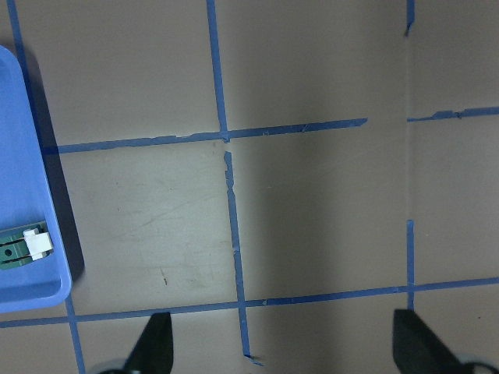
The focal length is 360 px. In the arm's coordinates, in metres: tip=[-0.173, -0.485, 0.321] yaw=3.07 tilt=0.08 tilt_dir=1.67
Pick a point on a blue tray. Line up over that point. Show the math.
Blue tray: at (20, 155)
Spot straight below the gripper: (257, 186)
Offset right in the image ≈ -0.308 m
Offset up in the image ≈ 0.045 m
Image right, in the arm's axes = (cos(yaw), sin(yaw)) = (cos(3.07), sin(3.07)) = (-0.997, 0.072)
Image up, in the arm's axes = (-sin(yaw), cos(yaw)) = (-0.072, -0.997)
Move = offset right × image right + offset up × image up = -0.308 × (-0.997, 0.072) + 0.045 × (-0.072, -0.997) = (0.304, -0.067) m
New position = tip + move = (-0.173, -0.485) + (0.304, -0.067) = (0.131, -0.552) m
Length of the move = √(0.304² + (-0.067)²) = 0.311 m
Lined up before the move (within 0.02 m)? 0.311 ≥ 0.02, so no
